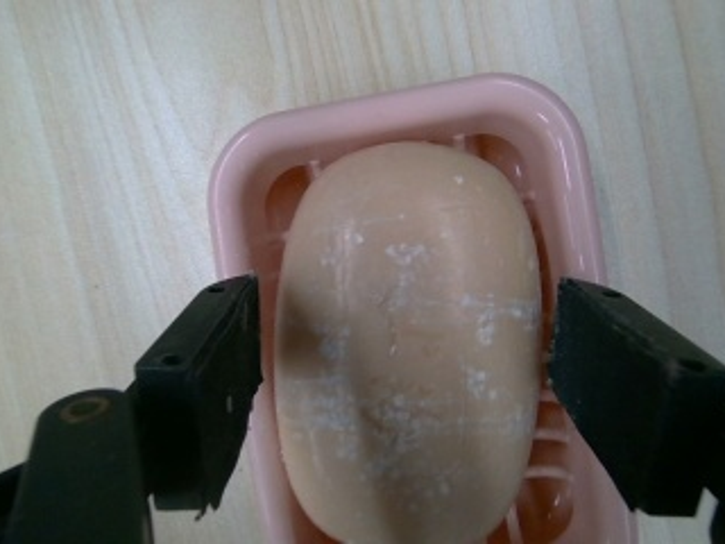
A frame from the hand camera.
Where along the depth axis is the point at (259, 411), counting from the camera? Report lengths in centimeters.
11.1

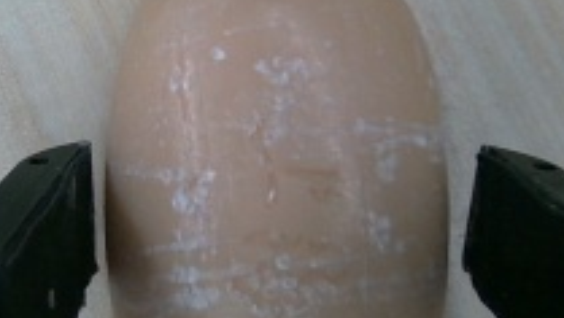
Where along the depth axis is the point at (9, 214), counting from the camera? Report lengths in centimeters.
6.8

